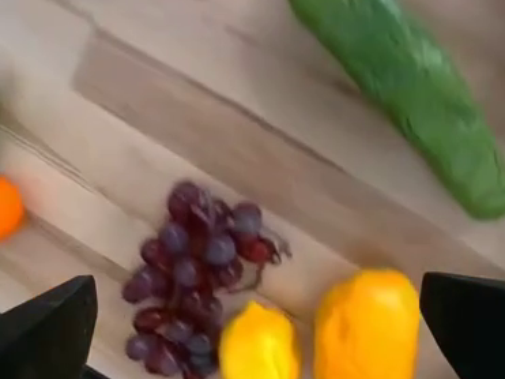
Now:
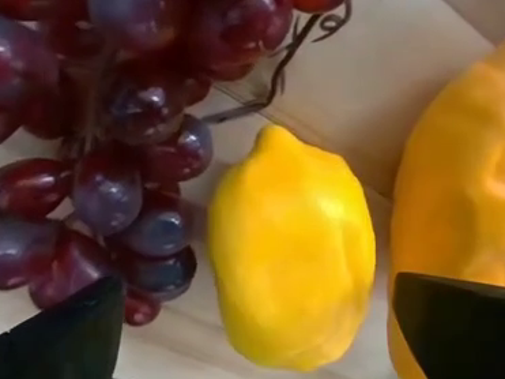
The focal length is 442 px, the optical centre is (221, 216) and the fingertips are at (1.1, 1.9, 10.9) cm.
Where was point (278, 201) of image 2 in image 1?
[247, 335]
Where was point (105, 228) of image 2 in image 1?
[177, 340]
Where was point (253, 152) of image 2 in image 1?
[241, 312]
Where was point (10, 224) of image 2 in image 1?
[141, 334]
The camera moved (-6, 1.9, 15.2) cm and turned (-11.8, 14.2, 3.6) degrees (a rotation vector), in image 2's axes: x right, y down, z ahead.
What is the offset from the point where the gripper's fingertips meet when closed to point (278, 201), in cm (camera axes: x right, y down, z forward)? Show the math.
Same point in image 1: (247, 335)
Lens distortion: small
Corrected for the turn = (247, 335) rotated by (11.8, -14.2, -3.6) degrees = (142, 243)
Parallax in x = 142 − 278 = -136 px
Pixels from centre = 142 − 221 = -79 px
Depth = (focal length × move right − pixels from centre × move ahead) ÷ parallax = (442 × (-6) − (-79) × 15.2) ÷ (-136) = (-2652 − (-1200.8)) ÷ (-136) = -1451.2 ÷ (-136) = 10.7 cm
Right of the camera = (x − centre x) × depth ÷ focal length = (278 − 221) × 10.7 ÷ 442 = 1.4 cm
Down from the camera = (y − centre y) × depth ÷ focal length = (201 − 216) × 10.7 ÷ 442 = -0.4 cm
Offset = (right, down, depth) − fingertips = (1.4, -0.4, 10.7) − (1.1, 1.9, 10.9) = (0.3, -2.3, -0.2) cm
Between the fingers? no
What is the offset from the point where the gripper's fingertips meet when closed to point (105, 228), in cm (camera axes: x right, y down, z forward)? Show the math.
Same point in image 1: (177, 340)
Lens distortion: small
Corrected for the turn = (177, 340) rotated by (11.8, -14.2, -3.6) degrees = (70, 256)
Parallax in x = 70 − 105 = -35 px
Pixels from centre = 70 − 221 = -151 px
Depth = (focal length × move right − pixels from centre × move ahead) ÷ parallax = (442 × (-6) − (-151) × 15.2) ÷ (-35) = (-2652 − (-2295.2)) ÷ (-35) = -356.8 ÷ (-35) = 10.2 cm
Right of the camera = (x − centre x) × depth ÷ focal length = (105 − 221) × 10.2 ÷ 442 = -2.7 cm
Down from the camera = (y − centre y) × depth ÷ focal length = (228 − 216) × 10.2 ÷ 442 = 0.3 cm
Offset = (right, down, depth) − fingertips = (-2.7, 0.3, 10.2) − (1.1, 1.9, 10.9) = (-3.8, -1.6, -0.7) cm
Between the fingers? no
